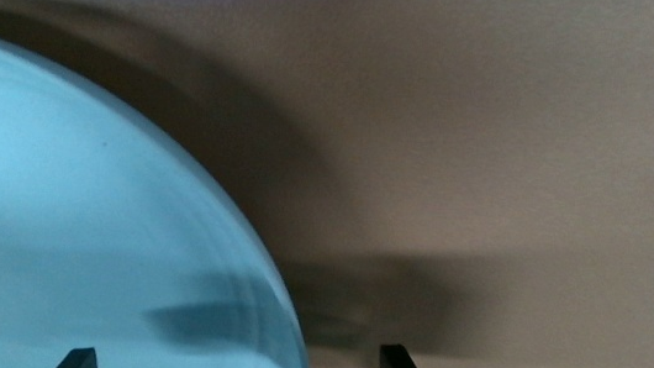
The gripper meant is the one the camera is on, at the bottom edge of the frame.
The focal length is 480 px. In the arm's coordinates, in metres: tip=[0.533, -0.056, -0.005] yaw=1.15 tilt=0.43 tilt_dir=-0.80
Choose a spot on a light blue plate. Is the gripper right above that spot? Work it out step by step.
Light blue plate: pixel (59, 251)
Spot straight below the gripper: (240, 352)
Error right in the image ≈ -0.055 m
Error up in the image ≈ 0.041 m
Image right, in the arm's axes = (cos(yaw), sin(yaw)) = (cos(1.15), sin(1.15)) = (0.408, 0.913)
Image up, in the arm's axes = (-sin(yaw), cos(yaw)) = (-0.913, 0.408)
Move = error right × image right + error up × image up = -0.055 × (0.408, 0.913) + 0.041 × (-0.913, 0.408) = (-0.060, -0.033) m
Target = tip + move = (0.533, -0.056) + (-0.060, -0.033) = (0.473, -0.089) m
Distance to move = √((-0.060)² + (-0.033)²) = 0.068 m
Lined up (within 0.02 m)? 0.068 ≥ 0.02, so no
